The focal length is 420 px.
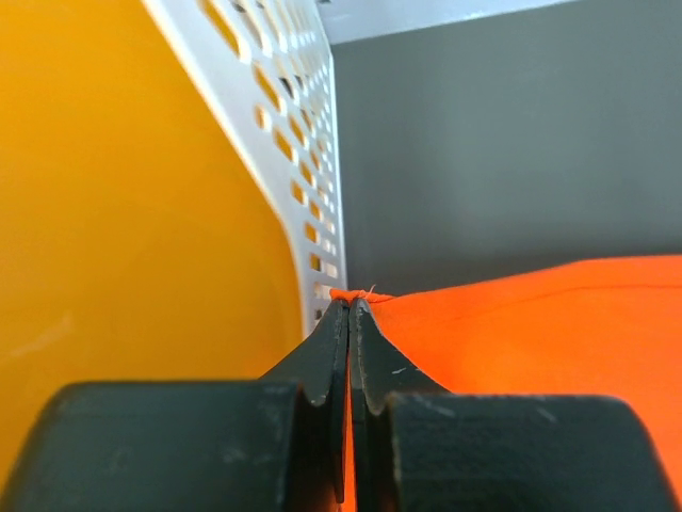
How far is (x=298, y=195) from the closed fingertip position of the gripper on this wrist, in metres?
0.05

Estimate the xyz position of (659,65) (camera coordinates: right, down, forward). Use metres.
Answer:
(0.177, -0.108, 0.233)

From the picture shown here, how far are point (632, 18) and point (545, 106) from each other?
2.75 inches

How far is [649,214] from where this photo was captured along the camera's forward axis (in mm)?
225

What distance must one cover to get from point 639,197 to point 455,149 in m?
0.10

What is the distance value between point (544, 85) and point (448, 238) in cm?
10.6

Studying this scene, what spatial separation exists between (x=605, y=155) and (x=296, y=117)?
0.589 feet

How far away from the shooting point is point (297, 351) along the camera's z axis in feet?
0.32

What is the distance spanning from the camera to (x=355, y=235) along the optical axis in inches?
9.96

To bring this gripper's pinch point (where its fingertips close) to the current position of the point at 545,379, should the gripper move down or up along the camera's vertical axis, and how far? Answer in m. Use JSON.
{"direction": "down", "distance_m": 0.042}

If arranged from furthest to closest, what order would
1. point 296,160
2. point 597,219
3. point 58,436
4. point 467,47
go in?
point 467,47, point 597,219, point 296,160, point 58,436

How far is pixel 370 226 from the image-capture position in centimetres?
25.2

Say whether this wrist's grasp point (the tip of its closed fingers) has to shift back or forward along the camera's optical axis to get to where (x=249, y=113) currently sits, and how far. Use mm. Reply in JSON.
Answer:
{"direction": "back", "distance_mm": 33}

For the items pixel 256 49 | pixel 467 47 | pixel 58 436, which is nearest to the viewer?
pixel 58 436

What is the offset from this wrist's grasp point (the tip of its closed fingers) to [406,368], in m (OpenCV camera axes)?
(0.011, 0.004, -0.064)

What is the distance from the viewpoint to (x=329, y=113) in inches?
9.52

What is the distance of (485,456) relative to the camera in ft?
0.10

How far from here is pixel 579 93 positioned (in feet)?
0.78

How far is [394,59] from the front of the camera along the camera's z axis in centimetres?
26.0

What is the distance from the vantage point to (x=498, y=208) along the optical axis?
24.0 cm

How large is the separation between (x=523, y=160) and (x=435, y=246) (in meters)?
0.07

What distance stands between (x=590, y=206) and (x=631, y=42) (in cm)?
9.9

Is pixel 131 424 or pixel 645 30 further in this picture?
pixel 645 30

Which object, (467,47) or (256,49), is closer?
(256,49)

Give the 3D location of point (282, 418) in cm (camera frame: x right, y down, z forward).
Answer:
(-0.5, 1.3, 3.3)

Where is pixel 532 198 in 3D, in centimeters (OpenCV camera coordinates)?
(10.6, -3.3, 23.7)
